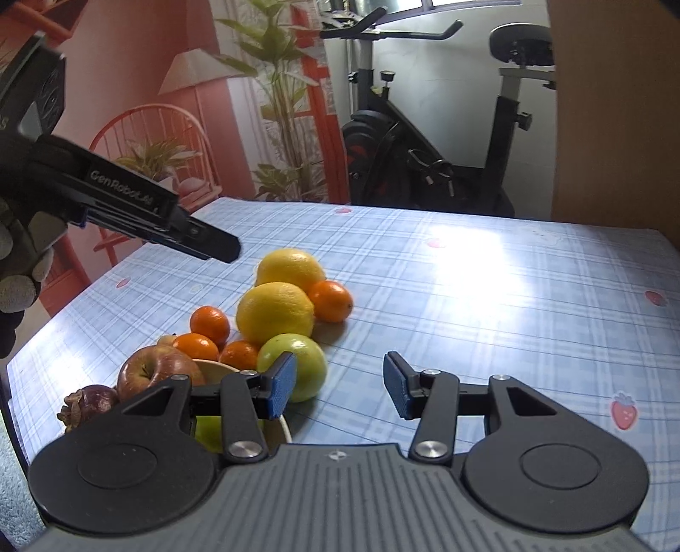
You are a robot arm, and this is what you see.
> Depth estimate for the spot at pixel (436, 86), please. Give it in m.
roughly 1.061 m
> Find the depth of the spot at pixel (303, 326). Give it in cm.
roughly 22.6 cm
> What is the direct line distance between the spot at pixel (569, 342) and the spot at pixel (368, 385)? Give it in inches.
roughly 6.4 in
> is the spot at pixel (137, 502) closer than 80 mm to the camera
yes
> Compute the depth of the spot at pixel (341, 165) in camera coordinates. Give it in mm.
roughly 1168 mm
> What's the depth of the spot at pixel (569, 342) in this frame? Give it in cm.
roughly 19.4 cm
